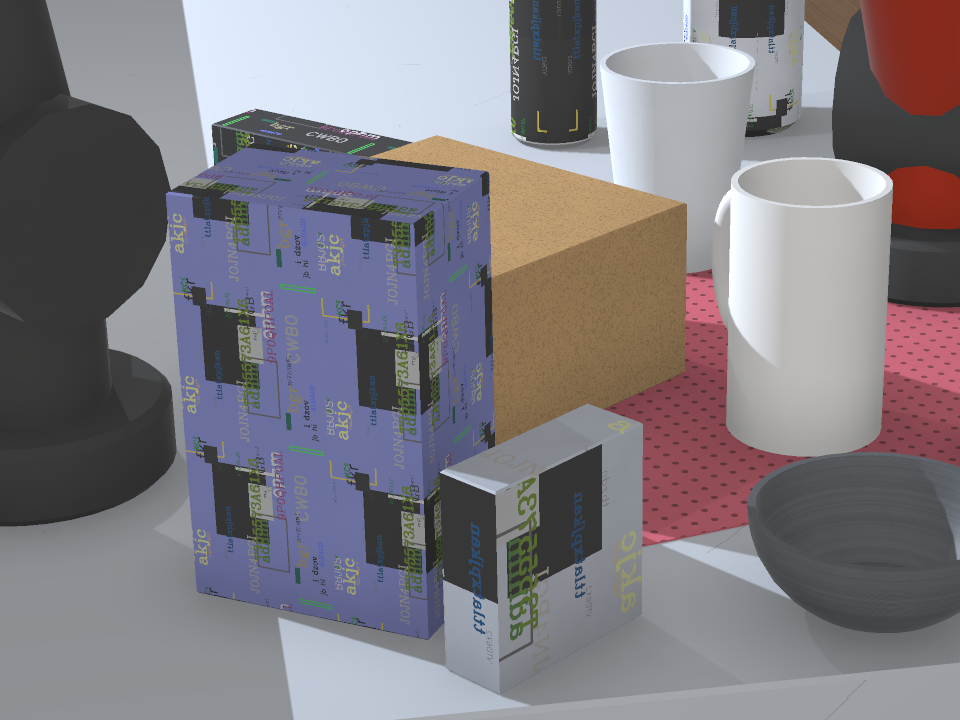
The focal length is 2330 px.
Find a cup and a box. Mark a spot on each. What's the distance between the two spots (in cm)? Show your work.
Cup: pixel (679, 127), depth ~ 118.5 cm
Box: pixel (330, 375), depth ~ 84.9 cm
Difference across the image ~ 19.9 cm
Depth difference = 118.5 - 84.9 = 33.6 cm
Straight-line distance = sqrt(difference across the image**2 + depth difference**2) = sqrt(19.9**2 + 33.6**2) = 39.1 cm
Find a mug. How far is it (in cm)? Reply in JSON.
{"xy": [804, 303], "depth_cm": 98.8}
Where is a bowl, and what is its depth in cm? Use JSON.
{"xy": [864, 530], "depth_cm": 92.2}
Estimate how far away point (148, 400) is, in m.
1.00
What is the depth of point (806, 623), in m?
0.88
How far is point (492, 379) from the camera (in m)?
0.90
